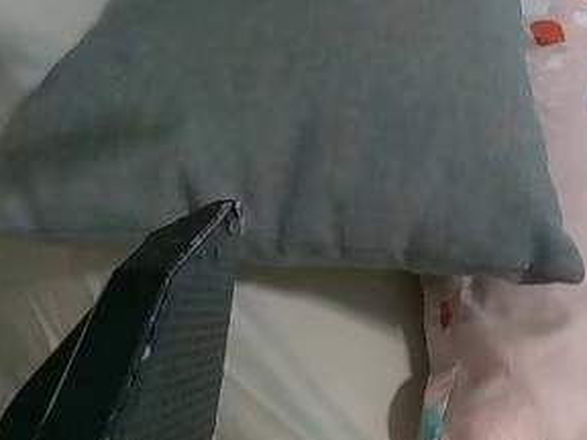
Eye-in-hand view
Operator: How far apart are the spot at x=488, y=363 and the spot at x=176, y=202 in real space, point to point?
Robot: about 16.7 cm
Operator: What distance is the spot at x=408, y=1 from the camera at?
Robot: about 44.8 cm
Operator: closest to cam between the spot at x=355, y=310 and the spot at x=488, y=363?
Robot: the spot at x=488, y=363
